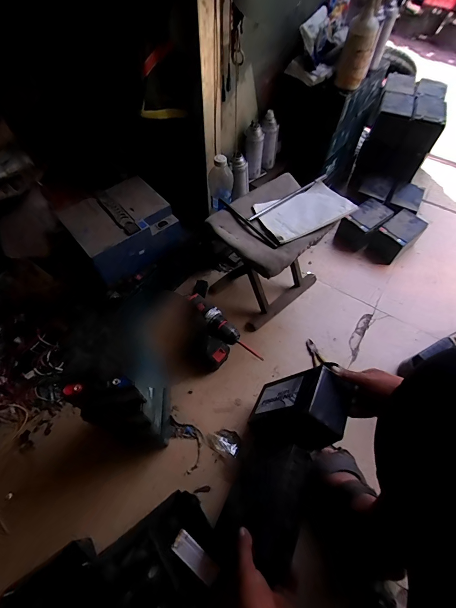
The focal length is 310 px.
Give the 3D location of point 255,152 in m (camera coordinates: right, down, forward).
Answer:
(0.081, -0.446, 0.907)

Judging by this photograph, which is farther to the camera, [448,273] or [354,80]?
[448,273]

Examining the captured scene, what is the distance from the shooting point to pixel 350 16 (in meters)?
0.846

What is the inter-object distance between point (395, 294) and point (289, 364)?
437 mm

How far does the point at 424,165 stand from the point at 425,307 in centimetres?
85.0

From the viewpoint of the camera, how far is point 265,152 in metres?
0.946

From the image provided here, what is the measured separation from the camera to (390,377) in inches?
21.18

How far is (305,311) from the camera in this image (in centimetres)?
93.1

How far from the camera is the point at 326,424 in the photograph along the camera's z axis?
1.750 ft

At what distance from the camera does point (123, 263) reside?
72.8 cm

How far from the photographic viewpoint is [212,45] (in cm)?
62.7

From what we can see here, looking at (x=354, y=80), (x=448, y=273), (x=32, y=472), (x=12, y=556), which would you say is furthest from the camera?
(x=448, y=273)

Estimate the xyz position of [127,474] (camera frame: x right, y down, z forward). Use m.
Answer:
(-0.232, 0.392, 0.709)

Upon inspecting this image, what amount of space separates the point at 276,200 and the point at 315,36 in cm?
44.2

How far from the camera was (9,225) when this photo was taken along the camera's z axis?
743 millimetres

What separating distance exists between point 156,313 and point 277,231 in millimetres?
347

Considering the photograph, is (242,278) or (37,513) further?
(242,278)

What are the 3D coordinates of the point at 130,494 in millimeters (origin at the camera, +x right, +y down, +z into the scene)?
(-217, 425, 688)

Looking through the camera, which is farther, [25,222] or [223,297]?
[223,297]

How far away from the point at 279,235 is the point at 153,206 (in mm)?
312

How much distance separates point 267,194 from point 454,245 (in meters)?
0.803

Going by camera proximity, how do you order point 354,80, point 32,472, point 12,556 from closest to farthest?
point 12,556
point 32,472
point 354,80

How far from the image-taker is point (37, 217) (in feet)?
2.402
